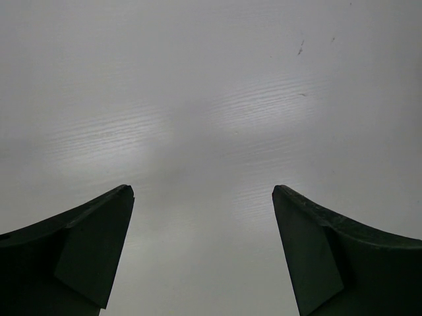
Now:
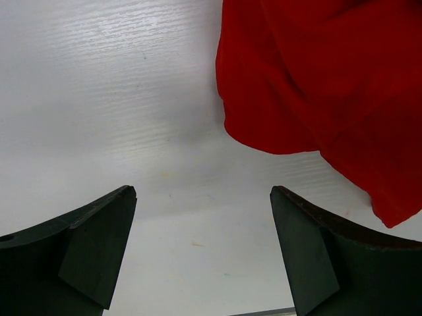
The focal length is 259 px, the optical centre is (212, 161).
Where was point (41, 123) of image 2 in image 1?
hidden
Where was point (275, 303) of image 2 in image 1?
out of view
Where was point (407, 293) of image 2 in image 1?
on the gripper
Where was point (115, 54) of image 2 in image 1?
[146, 242]
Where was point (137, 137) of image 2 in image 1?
[153, 288]
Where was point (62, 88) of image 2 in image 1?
hidden
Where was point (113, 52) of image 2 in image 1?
[145, 241]
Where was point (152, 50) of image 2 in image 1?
[167, 239]
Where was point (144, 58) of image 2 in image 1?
[163, 243]
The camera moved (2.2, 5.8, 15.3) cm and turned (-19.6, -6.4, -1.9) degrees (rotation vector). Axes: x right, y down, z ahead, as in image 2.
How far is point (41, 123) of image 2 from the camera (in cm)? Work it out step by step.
In image 1: hidden, so can't triangulate
Depth by eye ~ 19.8 cm
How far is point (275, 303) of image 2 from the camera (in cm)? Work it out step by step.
In image 1: out of view, so can't triangulate
Depth by eye ~ 30.8 cm
